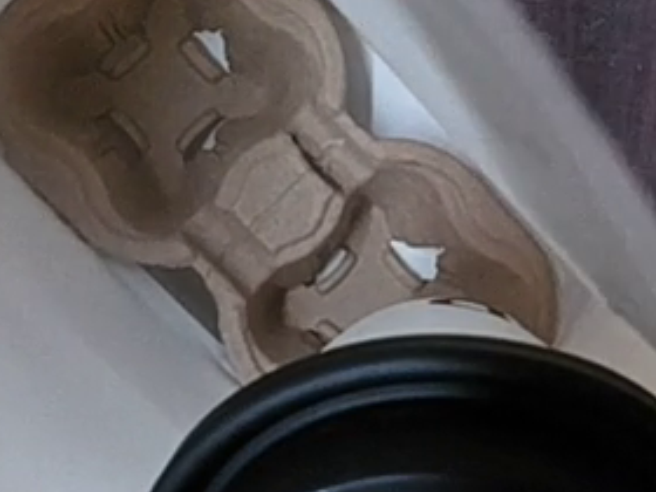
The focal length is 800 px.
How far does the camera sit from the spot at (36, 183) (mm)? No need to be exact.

291 millimetres

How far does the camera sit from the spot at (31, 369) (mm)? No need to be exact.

298 millimetres

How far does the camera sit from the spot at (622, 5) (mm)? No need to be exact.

344 millimetres

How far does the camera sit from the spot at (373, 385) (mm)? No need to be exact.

92 millimetres

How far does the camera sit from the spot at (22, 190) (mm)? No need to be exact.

296 millimetres

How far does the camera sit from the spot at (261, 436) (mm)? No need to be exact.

94 millimetres

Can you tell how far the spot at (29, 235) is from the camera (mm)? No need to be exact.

297 millimetres

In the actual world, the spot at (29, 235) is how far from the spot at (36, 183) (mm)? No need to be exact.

21 millimetres

